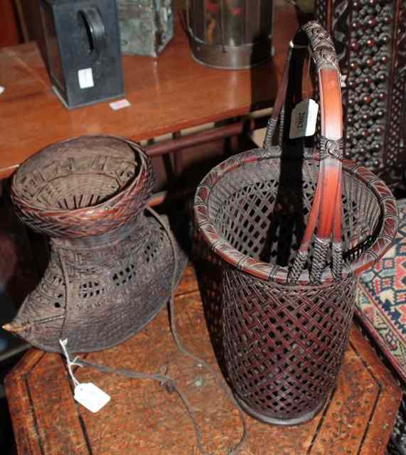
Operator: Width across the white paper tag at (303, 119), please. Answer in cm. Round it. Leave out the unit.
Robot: 3
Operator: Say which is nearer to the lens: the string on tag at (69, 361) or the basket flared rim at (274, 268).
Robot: basket flared rim
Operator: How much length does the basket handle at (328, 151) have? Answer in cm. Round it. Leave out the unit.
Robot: 26
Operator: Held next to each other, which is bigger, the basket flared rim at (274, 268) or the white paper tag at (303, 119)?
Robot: basket flared rim
